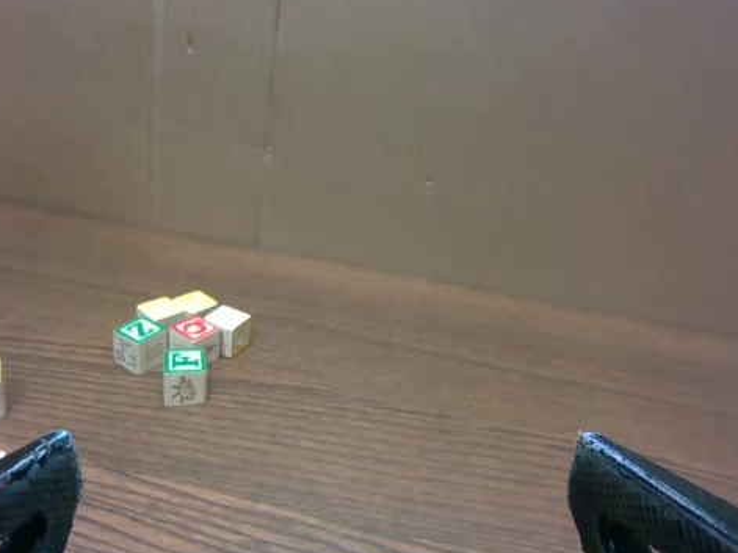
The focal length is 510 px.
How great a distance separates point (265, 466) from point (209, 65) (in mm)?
463

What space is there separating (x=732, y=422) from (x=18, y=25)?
87.4 centimetres

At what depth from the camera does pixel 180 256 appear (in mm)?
602

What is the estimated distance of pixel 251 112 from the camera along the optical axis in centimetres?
59.7

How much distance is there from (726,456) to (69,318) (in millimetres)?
574

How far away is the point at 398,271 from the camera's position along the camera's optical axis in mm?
666

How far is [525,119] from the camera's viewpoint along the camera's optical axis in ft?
1.919

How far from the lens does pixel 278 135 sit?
60.6 centimetres

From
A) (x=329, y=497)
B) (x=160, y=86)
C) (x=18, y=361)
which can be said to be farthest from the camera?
(x=160, y=86)

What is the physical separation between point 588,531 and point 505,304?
1.825ft

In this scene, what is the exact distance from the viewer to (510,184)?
61.3 cm

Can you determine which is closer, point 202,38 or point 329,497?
point 329,497

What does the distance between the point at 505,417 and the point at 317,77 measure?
412 mm

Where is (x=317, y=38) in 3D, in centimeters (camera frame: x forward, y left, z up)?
(56.3, 5.9, 26.7)

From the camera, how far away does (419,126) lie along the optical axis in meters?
0.593

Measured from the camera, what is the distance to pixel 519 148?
1.957 feet

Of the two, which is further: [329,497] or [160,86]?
[160,86]

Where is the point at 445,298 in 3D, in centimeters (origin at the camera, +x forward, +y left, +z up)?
(62.3, -9.0, -2.6)

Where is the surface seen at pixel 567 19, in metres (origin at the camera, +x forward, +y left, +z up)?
(0.545, -0.205, 0.267)

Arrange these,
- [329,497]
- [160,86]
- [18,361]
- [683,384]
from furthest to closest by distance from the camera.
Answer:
[160,86] → [683,384] → [18,361] → [329,497]

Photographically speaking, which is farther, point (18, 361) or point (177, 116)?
point (177, 116)

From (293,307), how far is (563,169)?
0.346 metres

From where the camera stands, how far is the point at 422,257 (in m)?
0.656
